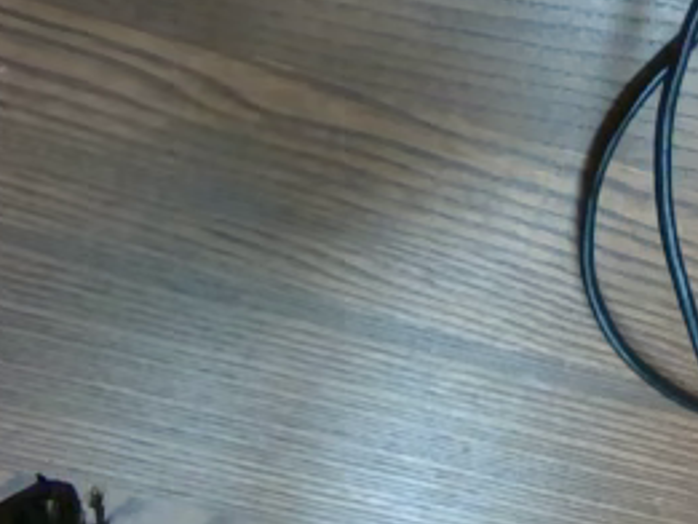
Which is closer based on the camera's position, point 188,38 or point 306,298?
point 188,38

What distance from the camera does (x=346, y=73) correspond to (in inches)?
10.55

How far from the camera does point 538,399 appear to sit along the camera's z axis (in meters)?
0.30

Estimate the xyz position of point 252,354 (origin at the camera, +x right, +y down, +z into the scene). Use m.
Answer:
(-0.031, 0.031, 0.305)

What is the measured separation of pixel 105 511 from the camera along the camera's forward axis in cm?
33.3

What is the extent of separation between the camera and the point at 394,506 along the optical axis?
32.5cm

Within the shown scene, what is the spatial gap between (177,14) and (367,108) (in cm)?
6.1

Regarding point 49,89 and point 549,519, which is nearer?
point 49,89

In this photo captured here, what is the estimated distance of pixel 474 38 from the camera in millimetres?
261

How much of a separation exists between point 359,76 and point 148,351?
117mm

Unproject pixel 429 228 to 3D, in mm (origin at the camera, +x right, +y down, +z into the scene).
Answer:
(27, -11, 284)

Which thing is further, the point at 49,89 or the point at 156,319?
the point at 156,319

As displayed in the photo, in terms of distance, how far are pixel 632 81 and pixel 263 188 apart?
12.1cm

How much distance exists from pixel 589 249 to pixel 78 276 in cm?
16.5

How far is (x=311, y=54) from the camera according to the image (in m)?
0.27

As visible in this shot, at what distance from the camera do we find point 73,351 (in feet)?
1.02

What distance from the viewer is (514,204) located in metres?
0.28

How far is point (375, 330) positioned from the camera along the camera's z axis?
11.78 inches

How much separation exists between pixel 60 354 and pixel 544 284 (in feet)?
0.53

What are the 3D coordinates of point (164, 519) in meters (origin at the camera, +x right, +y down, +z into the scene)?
(-0.064, 0.092, 0.333)

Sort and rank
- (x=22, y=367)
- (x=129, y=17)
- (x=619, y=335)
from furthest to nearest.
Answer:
(x=22, y=367), (x=619, y=335), (x=129, y=17)

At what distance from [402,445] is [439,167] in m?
0.10

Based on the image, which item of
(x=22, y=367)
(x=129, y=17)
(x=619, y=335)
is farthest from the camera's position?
(x=22, y=367)
